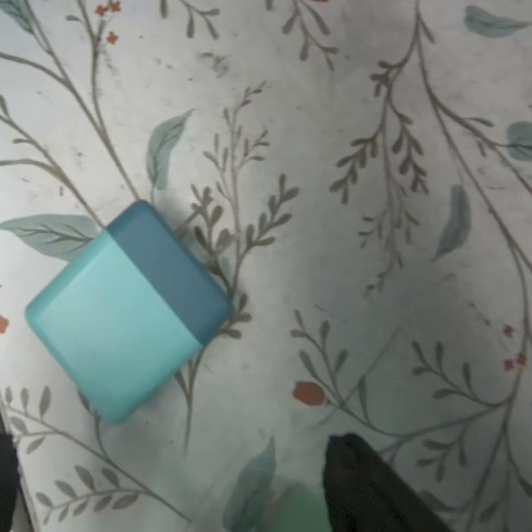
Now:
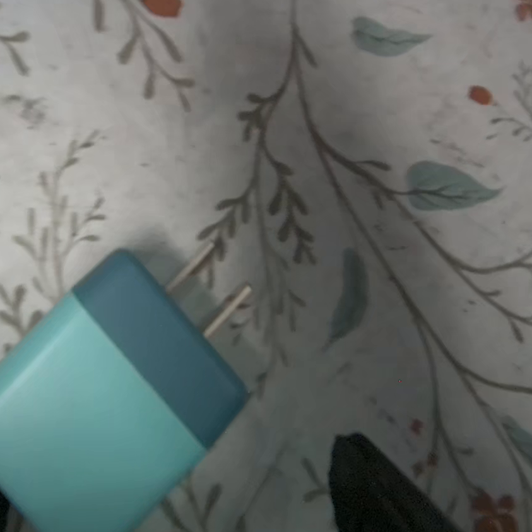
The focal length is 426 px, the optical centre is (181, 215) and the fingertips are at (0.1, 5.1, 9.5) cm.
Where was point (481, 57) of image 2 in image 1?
out of view
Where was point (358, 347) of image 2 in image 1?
[462, 262]
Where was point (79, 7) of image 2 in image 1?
out of view
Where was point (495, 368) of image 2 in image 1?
out of view
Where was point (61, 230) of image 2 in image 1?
[237, 150]
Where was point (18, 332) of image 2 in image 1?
[204, 219]
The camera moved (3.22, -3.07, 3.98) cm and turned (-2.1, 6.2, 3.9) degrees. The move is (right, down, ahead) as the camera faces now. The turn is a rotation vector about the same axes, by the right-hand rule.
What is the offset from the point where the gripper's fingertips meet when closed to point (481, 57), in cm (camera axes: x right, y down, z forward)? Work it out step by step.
In image 1: out of view, so can't triangulate
Depth ≈ 13.3 cm
Right of the camera ≈ 9.4 cm
Down from the camera ≈ -4.6 cm
Offset = (right, down, depth) - fingertips = (9.4, -4.6, 13.3) - (0.1, 5.1, 9.5) = (9.3, -9.7, 3.8) cm
If I closed now, would that point be between the fingertips? no
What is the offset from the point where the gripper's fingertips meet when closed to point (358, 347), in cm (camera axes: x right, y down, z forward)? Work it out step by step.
In image 1: (462, 262)
Lens distortion: small
Without the rotation = (462, 262) rotated by (2.1, -6.2, -3.9) degrees = (401, 227)
Disparity in y = 227 - 347 = -120 px
Pixels from centre = 227 - 215 = 12 px
Depth = (focal length · move down - pixels from centre · move ahead) / disparity = (426 · (-3.07) - 12 · 3.98) / (-120) = (-1307.82 - 47.76) / (-120) = -1355.58 / (-120) = 11.3 cm
Right of the camera ≈ 4.7 cm
Down from the camera ≈ 3.3 cm
Offset = (right, down, depth) - fingertips = (4.7, 3.3, 11.3) - (0.1, 5.1, 9.5) = (4.6, -1.8, 1.8) cm
If I closed now, would that point be between the fingertips? no
